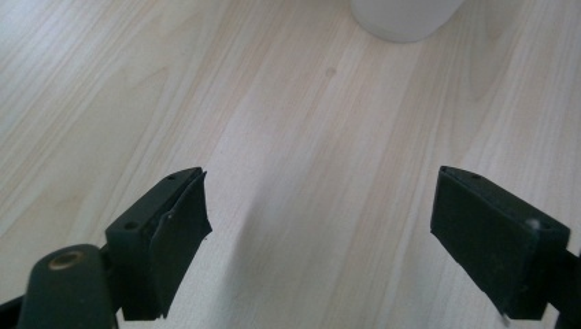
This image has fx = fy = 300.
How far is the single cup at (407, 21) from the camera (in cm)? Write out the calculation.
Physical size ≈ 5.4 cm
Opposite edges: (356, 21), (447, 21)
Size in pixels = 447 − 356 = 91 px
Depth = focal length × physical size ÷ size in pixels = 300 × 5.4 ÷ 91 = 17.8 cm
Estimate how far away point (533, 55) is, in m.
0.174
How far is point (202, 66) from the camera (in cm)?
16.9
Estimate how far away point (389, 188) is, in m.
0.152
